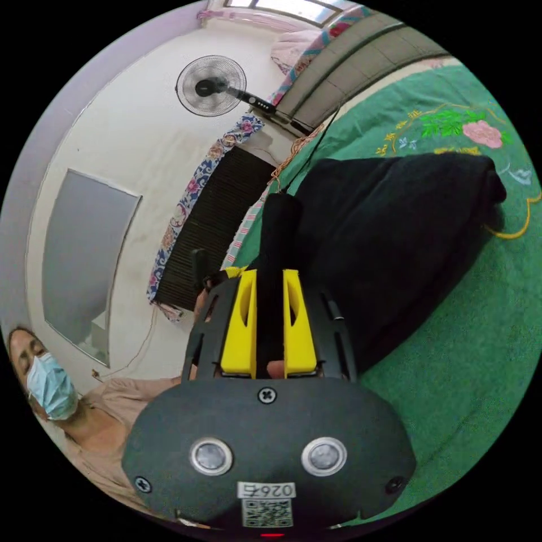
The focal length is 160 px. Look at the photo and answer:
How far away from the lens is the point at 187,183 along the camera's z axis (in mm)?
1090

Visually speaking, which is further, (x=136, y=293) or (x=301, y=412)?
(x=136, y=293)

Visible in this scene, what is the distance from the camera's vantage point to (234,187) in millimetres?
1101

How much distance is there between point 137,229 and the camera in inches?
40.97

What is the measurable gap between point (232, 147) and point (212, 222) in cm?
65.8

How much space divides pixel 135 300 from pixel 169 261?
1.835 ft

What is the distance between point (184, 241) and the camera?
109.9 centimetres

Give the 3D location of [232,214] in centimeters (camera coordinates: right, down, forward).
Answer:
(-30.0, -46.5, 114.6)

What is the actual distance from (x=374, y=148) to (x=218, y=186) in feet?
3.729

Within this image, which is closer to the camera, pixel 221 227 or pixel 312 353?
pixel 312 353

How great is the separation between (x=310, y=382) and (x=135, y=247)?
1.597 metres

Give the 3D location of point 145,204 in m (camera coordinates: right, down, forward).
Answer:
(-1.080, -0.605, 1.024)

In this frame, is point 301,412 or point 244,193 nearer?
point 301,412

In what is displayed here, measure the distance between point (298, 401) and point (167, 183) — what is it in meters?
1.568

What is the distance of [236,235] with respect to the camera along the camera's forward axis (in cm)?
108.4

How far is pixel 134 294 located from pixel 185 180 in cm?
110.4

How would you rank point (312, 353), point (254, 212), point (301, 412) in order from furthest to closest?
1. point (254, 212)
2. point (312, 353)
3. point (301, 412)

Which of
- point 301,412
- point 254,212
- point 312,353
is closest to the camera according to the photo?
point 301,412

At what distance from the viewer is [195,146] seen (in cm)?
102.2

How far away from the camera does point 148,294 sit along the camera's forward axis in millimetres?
1059

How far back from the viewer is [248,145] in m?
1.094

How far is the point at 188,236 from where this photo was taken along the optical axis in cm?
109.9

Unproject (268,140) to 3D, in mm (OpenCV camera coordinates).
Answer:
(-33, -1294, 1197)
